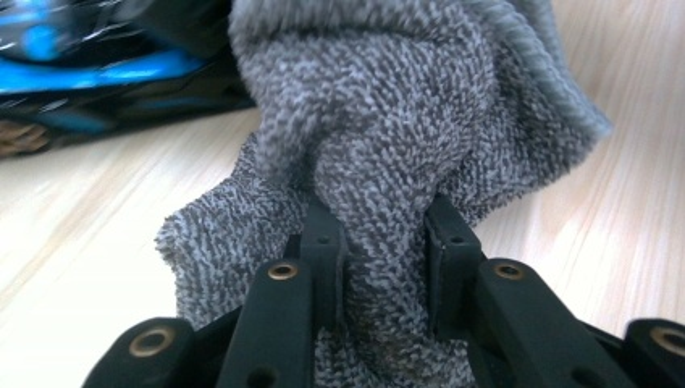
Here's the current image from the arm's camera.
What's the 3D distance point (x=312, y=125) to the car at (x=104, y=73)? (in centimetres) 7.5 cm
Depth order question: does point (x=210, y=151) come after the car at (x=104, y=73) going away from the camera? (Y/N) Y
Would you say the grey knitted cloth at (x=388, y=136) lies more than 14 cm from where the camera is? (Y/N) N
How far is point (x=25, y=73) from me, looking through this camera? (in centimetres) 10.0 cm
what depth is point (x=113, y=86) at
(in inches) 4.1 in
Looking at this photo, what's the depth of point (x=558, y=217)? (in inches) 5.6 in
